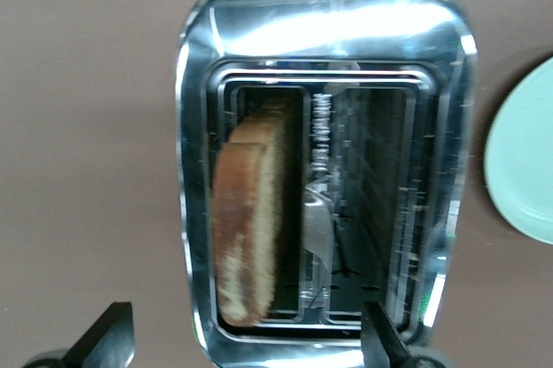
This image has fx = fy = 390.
### How far should the end effector advance along its axis to be level with the bread slice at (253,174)? (in cm) Use a full sentence.
In the gripper's forward direction, the gap from the tips to the bread slice measures 0.8 centimetres.

### Along the approach direction, how far is the pale mint-green plate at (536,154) past the fingertips? (in cm) Use a full sentence.
To be level with the pale mint-green plate, the gripper must still advance 21.2 centimetres.

### If I wanted my jaws lined up with the pale mint-green plate, how far would I slide sideways? (in cm) Use a full sentence.
Centering the tool tip on the pale mint-green plate calls for a sideways translation of 26.5 centimetres right.

### By how much, and which way, is the bread slice off to the side of the gripper? (in cm) Use a full sentence.
The side offset from the fingertips to the bread slice works out to 0.2 centimetres right.

### Does the hand have to go higher or lower in its camera image to point at the bread slice? Use a full sentence.
For the fingers to point right at the bread slice, the wrist-cam view says move up.

